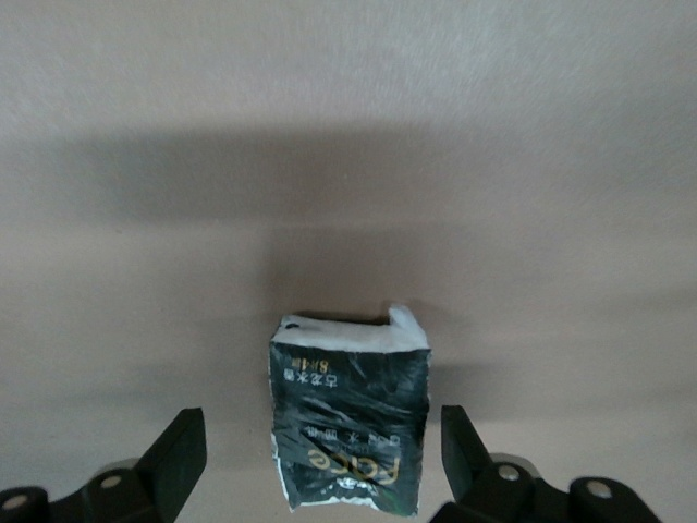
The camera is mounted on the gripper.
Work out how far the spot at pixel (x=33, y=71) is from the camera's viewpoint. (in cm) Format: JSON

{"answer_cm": 12.6}

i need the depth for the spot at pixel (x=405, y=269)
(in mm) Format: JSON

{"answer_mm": 146}

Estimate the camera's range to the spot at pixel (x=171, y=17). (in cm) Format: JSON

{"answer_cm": 12.0}

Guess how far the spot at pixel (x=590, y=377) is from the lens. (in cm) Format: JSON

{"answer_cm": 15.9}

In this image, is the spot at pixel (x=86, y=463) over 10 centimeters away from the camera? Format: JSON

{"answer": true}

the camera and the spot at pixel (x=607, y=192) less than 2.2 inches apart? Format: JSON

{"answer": false}

